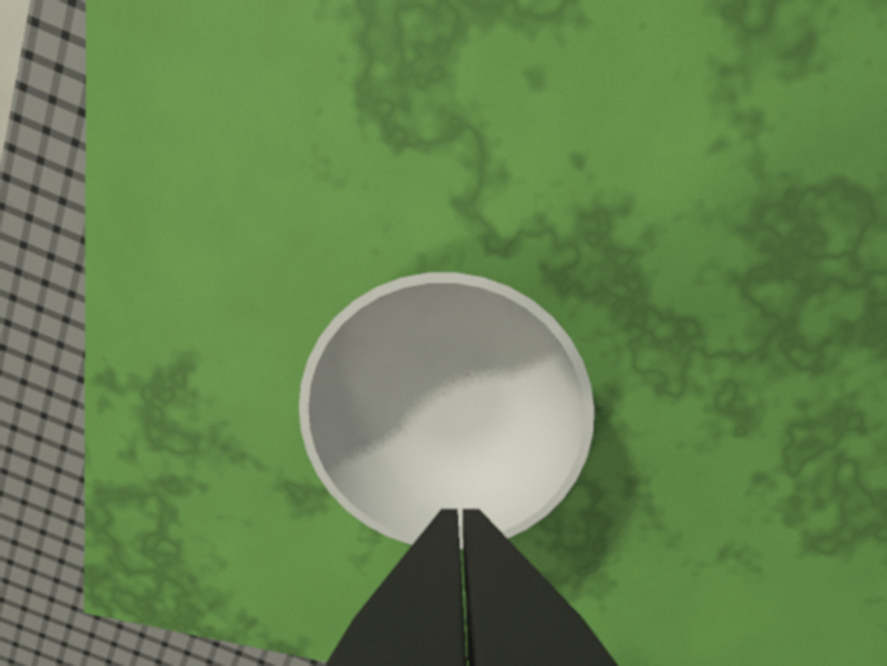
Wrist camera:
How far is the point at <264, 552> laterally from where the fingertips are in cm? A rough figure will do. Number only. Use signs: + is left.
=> 8
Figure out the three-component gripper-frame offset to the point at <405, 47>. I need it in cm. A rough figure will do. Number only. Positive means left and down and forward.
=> 2, -12, 8
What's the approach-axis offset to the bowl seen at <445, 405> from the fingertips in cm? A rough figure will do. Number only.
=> 8
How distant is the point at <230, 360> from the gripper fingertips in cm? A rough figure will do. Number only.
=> 12
